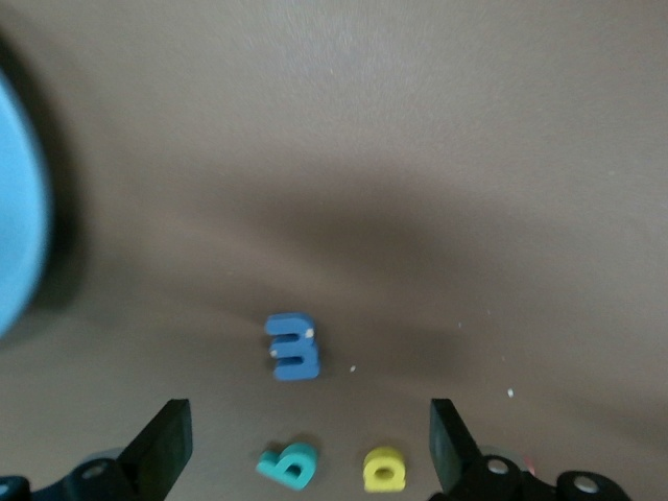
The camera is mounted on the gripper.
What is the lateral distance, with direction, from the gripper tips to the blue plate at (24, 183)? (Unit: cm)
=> left by 13.1
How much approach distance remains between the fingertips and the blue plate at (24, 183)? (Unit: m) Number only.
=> 0.025
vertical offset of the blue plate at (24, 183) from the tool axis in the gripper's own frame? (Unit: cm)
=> up by 9.3
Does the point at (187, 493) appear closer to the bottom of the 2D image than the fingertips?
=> yes
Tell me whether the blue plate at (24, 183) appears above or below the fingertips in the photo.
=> above
